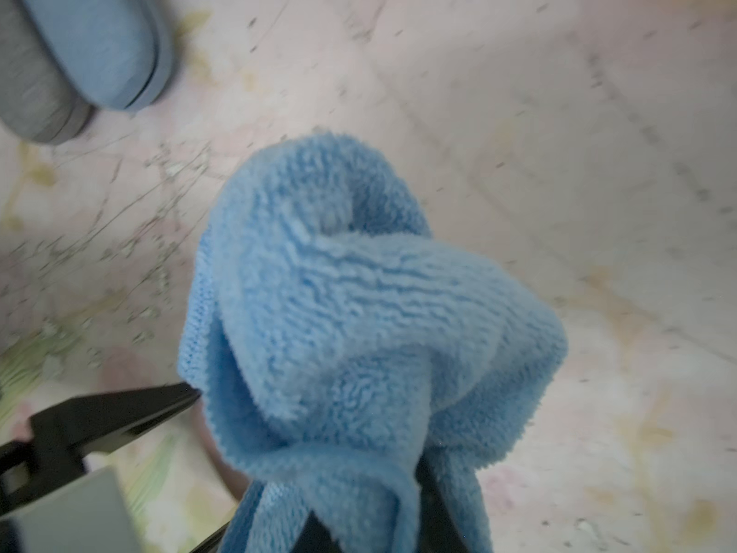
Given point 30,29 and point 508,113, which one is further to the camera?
point 30,29

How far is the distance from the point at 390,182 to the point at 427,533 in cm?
6.7

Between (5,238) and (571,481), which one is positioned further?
(5,238)

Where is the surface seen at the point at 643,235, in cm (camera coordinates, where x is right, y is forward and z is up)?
(12.8, 14.2, 1.8)

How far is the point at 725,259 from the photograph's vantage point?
13.5 cm

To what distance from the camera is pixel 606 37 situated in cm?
13.8

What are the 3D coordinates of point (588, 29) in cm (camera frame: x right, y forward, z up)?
(10.1, 13.9, 10.6)

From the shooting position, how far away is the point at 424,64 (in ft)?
0.52

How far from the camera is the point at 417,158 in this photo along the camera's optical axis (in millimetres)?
165

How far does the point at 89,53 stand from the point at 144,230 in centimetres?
9.7

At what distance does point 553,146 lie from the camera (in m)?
0.15

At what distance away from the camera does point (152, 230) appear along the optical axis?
21.7 centimetres

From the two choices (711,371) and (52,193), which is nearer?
(711,371)

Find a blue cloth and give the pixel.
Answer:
(355, 312)

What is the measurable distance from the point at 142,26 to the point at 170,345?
0.601 feet

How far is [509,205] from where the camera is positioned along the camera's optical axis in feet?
0.51

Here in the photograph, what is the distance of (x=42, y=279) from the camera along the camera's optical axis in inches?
9.90
